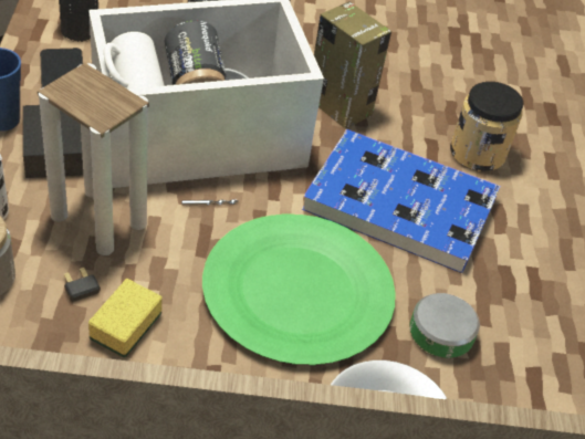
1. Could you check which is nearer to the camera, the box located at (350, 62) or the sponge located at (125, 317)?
The sponge.
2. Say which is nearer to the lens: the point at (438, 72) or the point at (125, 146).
The point at (125, 146).
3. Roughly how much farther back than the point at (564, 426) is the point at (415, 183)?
1.9 ft.
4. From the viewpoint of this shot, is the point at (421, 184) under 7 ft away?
Yes.
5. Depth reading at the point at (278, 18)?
4.9 ft.
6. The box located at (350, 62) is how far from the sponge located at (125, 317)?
1.8 ft.
